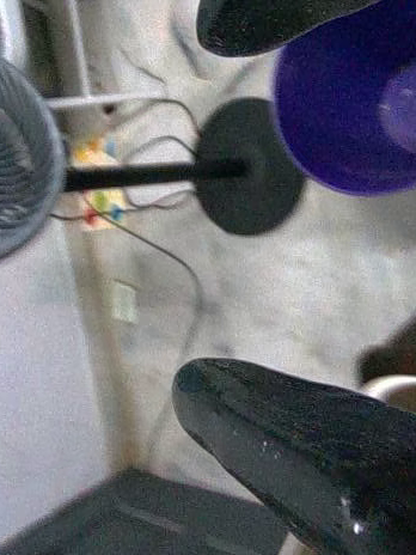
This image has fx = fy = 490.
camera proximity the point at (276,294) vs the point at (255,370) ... point at (255,370)
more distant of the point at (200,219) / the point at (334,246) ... point at (200,219)
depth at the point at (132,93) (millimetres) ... 1068
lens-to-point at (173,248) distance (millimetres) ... 1173
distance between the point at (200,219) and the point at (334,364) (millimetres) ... 420
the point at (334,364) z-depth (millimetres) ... 972
